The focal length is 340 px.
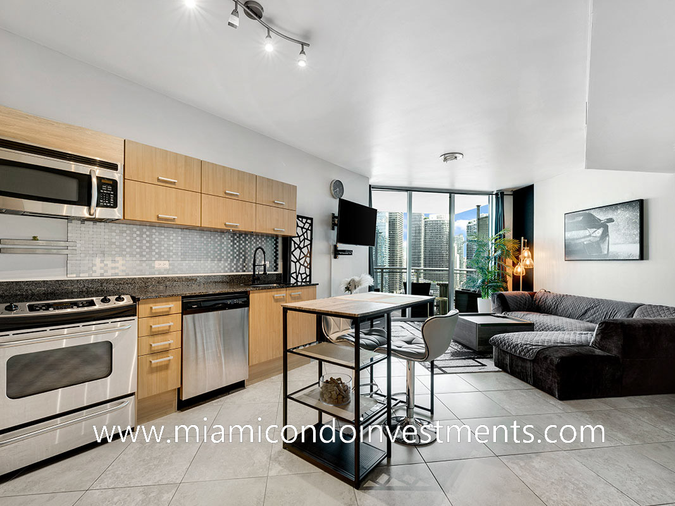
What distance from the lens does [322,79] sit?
275 cm

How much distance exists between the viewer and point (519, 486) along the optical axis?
176 centimetres

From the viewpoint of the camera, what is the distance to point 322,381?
2.14m

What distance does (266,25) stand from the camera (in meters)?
2.07

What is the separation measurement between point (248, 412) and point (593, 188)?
18.6 feet

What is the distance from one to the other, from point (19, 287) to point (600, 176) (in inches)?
266

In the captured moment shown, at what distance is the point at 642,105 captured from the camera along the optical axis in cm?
225

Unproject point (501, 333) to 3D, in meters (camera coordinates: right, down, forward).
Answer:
(2.06, 1.01, 4.19)

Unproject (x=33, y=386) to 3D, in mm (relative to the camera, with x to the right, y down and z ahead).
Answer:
(-1741, 767, 2018)

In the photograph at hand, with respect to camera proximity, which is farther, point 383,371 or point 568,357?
point 383,371

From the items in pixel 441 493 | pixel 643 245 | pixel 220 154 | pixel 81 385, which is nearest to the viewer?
pixel 441 493

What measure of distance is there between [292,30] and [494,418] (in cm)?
308

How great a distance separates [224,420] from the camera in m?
2.58

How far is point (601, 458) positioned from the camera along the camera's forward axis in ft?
6.55

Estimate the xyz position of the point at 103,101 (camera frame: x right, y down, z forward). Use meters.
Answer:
(-1.83, -1.19, 2.73)

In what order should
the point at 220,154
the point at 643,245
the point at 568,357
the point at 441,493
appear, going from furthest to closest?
the point at 643,245 → the point at 220,154 → the point at 568,357 → the point at 441,493

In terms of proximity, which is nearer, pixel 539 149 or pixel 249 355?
pixel 249 355

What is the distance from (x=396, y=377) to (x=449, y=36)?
2941mm

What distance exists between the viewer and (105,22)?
217 centimetres

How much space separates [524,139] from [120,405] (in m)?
4.67

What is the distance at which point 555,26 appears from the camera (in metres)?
1.99

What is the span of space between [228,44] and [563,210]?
5.69m

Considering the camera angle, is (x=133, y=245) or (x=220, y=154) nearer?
(x=133, y=245)
